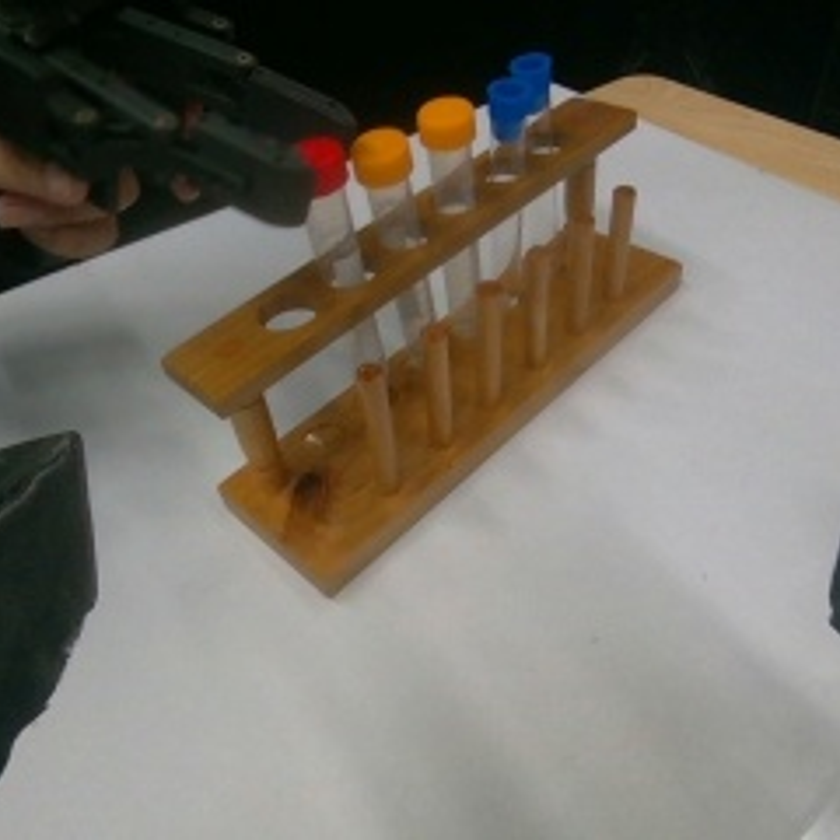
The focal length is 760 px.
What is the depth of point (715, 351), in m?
0.348
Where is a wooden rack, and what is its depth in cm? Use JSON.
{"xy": [341, 481], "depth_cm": 30.2}
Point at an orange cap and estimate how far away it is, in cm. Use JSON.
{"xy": [449, 113], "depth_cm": 27.3}
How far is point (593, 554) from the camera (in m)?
0.280
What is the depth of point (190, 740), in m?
0.249
